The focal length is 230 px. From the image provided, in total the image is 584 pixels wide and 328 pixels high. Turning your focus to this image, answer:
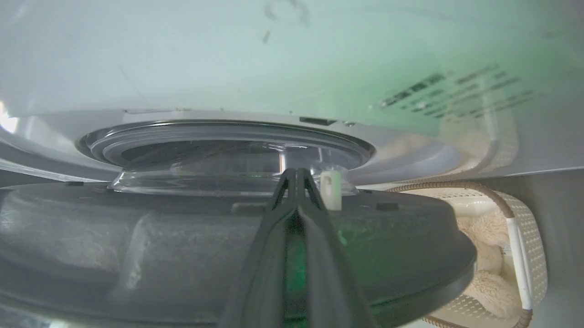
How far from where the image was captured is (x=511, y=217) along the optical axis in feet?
0.91

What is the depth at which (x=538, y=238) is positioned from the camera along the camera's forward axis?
0.30 meters

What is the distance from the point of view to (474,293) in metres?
0.36

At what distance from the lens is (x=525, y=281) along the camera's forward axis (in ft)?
0.82

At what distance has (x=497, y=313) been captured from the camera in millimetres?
327

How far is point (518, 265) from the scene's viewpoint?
259 mm

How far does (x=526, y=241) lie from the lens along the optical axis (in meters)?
0.27

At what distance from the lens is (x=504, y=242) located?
366 millimetres

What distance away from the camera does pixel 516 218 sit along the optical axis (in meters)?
0.28
